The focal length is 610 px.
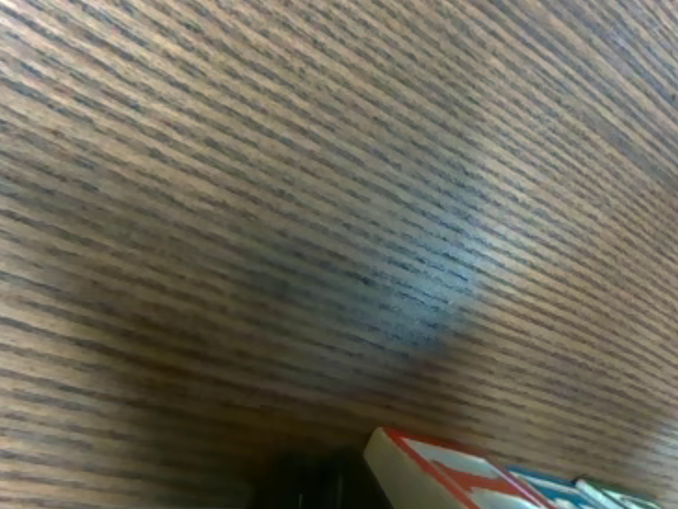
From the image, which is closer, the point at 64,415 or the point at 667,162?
the point at 64,415

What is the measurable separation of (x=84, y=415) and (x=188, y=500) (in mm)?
22

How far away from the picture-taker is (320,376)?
0.311 feet

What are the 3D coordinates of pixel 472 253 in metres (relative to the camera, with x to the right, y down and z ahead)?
(0.023, 0.000, 0.104)

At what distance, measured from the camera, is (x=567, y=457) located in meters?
0.13

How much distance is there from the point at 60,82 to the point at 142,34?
0.01m

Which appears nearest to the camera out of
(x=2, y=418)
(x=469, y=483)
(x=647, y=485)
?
(x=2, y=418)

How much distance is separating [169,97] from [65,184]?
16mm

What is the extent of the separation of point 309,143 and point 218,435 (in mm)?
45

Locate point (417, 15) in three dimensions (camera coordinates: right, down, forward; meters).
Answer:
(0.011, -0.034, 0.087)

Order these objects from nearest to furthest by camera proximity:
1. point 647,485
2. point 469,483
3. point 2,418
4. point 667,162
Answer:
1. point 2,418
2. point 469,483
3. point 667,162
4. point 647,485

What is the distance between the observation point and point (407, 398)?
0.345 ft

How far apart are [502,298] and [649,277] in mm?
42

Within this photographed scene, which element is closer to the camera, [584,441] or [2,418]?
[2,418]

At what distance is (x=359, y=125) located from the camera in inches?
3.41

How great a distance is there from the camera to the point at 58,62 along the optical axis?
6.7cm

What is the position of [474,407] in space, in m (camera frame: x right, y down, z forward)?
(0.026, 0.029, 0.114)

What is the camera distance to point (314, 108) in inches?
3.26

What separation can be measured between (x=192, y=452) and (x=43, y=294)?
32 millimetres

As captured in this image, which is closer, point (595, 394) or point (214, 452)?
point (214, 452)

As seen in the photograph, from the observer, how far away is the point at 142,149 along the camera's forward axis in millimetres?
73

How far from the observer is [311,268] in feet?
0.29

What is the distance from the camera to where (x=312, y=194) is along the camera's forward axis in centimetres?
8.6
